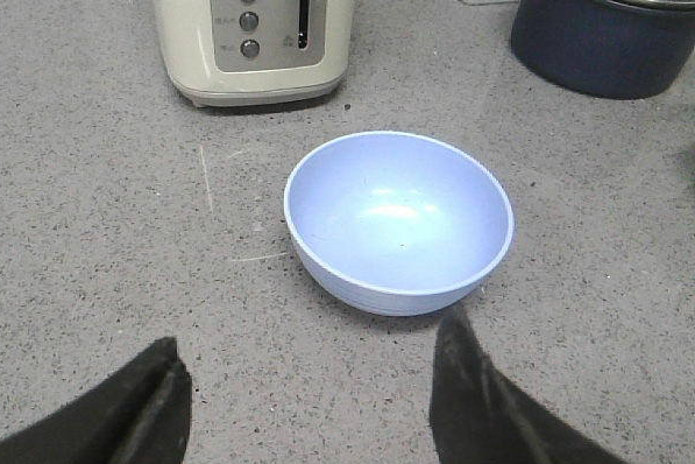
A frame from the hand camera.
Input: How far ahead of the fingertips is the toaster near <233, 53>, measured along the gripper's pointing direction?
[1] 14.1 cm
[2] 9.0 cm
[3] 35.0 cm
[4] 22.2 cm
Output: 3
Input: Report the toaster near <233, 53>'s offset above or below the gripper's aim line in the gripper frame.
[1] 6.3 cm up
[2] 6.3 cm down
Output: 1
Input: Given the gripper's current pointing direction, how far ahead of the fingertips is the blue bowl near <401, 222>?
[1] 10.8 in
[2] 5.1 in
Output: 1
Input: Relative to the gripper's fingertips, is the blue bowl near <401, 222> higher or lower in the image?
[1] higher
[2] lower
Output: 1
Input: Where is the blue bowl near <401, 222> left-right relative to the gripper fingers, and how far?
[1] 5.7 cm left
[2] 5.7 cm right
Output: 2
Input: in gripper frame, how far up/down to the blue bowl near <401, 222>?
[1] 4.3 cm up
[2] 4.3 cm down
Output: 2
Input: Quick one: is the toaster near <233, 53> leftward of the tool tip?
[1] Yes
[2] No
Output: 1
